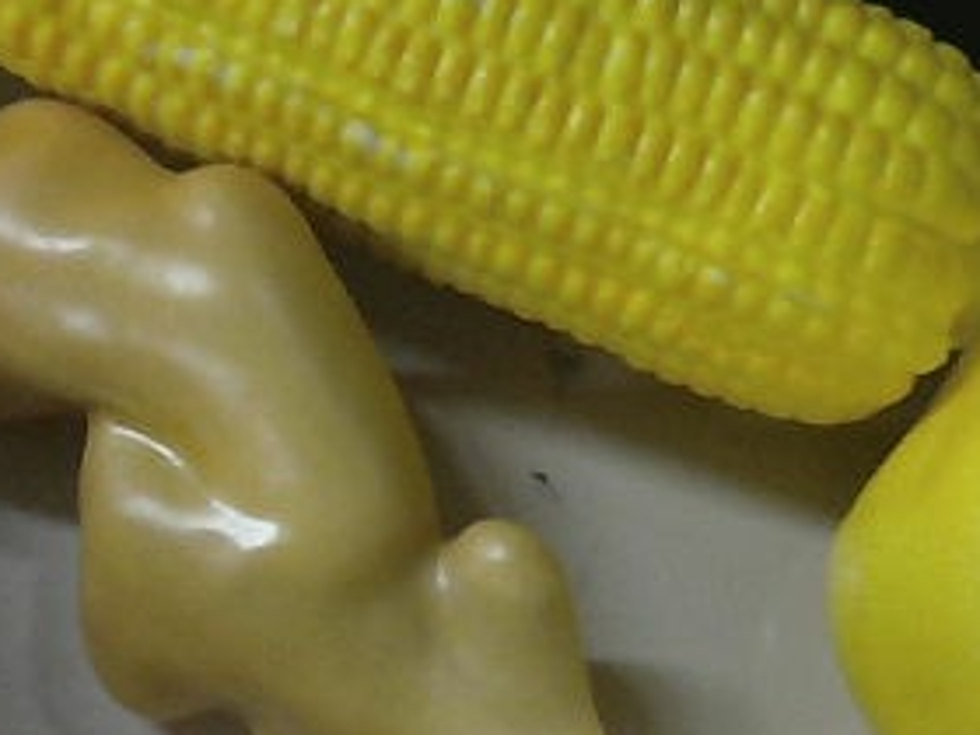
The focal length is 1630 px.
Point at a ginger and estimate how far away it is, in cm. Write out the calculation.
Location: (8, 264)
Edge pixels: (99, 674), (402, 404)
Apparent size = √((402 − 99)² + (674 − 404)²) = 406 px
Real size ≈ 4.8 cm
Depth = focal length × real size / apparent size = 1630 × 4.8 / 406 = 19.3 cm
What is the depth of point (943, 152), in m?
0.182
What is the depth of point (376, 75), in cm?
18.5
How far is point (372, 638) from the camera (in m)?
0.177
